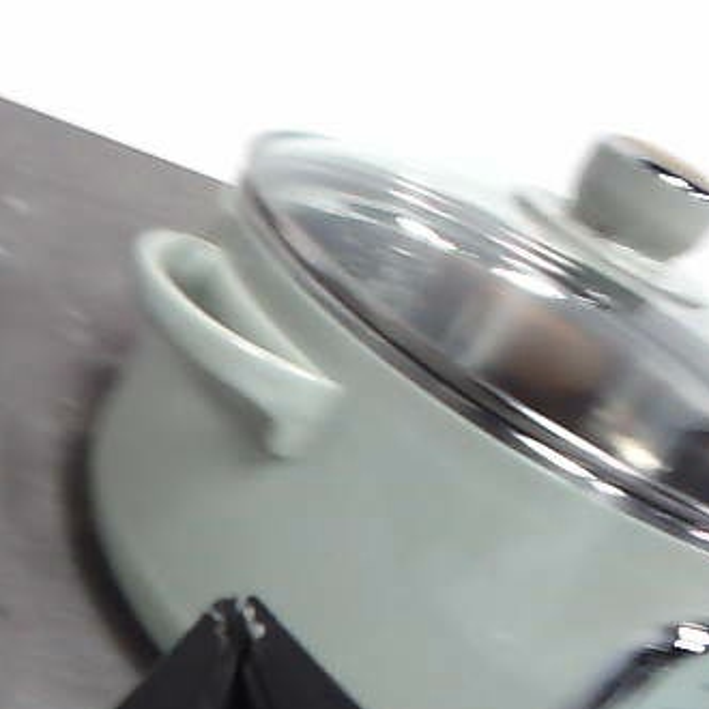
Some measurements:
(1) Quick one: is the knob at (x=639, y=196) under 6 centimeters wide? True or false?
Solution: true
